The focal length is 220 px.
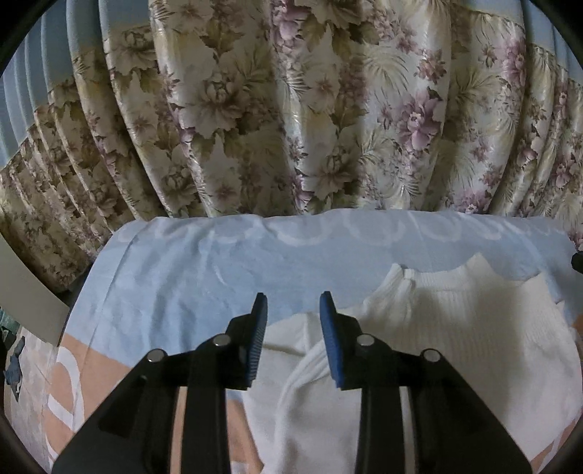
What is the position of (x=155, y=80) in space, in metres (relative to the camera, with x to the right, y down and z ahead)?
(-0.306, -0.358, 0.338)

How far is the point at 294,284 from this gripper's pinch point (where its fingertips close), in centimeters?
10.4

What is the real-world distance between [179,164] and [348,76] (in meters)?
0.447

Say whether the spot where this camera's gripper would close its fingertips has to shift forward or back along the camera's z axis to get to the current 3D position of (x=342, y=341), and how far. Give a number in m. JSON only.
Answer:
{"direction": "back", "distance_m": 0.050}

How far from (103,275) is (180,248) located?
0.513 feet

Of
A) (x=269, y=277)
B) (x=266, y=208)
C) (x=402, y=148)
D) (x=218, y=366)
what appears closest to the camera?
(x=218, y=366)

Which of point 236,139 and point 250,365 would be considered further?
point 236,139

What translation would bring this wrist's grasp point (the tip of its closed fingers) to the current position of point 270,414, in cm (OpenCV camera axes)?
(-1.6, 10.4, 0.8)

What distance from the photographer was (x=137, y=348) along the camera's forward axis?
0.191 metres

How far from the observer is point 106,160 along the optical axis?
1.253 feet

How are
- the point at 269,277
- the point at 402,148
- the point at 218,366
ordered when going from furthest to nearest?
the point at 402,148 > the point at 269,277 > the point at 218,366

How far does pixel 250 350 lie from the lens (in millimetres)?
78

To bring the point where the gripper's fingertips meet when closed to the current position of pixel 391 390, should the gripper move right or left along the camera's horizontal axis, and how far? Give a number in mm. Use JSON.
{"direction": "right", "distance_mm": 30}

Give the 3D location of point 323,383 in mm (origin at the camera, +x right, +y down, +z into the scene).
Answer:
(27, 124, 162)

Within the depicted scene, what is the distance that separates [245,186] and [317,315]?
15.47 inches

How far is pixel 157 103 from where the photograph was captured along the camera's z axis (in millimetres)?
376

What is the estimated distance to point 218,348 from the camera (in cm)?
7.3

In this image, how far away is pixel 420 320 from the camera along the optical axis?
18.7 cm

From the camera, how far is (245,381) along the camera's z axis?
68 millimetres

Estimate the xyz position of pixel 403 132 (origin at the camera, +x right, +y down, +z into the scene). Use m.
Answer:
(0.207, -0.198, 0.346)

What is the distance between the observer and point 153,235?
30.6 cm

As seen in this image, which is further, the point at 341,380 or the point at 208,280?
the point at 208,280

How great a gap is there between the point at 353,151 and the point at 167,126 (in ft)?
1.472

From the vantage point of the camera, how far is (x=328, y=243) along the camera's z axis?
0.894ft

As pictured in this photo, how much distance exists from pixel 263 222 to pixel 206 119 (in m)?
0.235

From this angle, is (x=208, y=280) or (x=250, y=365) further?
(x=208, y=280)

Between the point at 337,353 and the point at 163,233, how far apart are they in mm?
319
